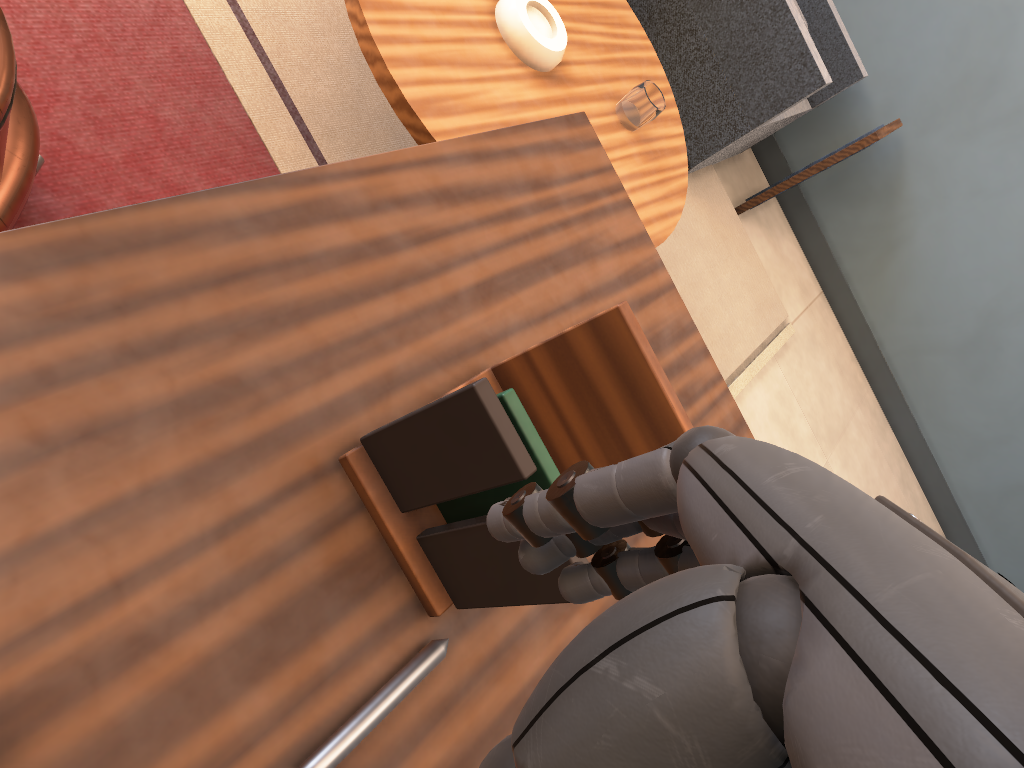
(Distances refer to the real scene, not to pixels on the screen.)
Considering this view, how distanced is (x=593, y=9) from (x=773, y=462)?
186.0 cm

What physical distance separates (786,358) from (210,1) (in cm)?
243.2

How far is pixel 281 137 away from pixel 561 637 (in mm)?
1325

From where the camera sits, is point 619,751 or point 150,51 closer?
point 619,751

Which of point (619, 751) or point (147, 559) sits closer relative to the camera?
point (619, 751)

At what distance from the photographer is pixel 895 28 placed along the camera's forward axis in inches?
107.04

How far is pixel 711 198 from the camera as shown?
2.758m

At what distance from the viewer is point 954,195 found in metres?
2.822

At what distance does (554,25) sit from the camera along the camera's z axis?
144.8 cm

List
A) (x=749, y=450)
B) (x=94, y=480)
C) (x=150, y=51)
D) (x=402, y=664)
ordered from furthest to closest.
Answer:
(x=150, y=51) → (x=402, y=664) → (x=94, y=480) → (x=749, y=450)

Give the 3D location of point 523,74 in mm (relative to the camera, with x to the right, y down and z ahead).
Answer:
(25, -661, 1399)

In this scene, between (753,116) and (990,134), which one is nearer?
(753,116)

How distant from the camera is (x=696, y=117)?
2425 millimetres

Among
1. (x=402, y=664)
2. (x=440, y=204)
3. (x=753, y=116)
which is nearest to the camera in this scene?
(x=402, y=664)

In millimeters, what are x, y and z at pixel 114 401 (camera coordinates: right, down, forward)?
(-245, 11, 404)

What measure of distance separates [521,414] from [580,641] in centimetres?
33.5

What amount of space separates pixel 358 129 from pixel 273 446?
1.374 m

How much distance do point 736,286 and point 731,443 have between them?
9.007ft

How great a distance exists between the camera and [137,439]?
0.406 m

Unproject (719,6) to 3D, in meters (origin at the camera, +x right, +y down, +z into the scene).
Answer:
(0.707, -1.286, 2.231)

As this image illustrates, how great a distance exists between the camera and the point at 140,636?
0.378 m

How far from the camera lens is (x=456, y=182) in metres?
0.652

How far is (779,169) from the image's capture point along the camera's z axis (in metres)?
3.203
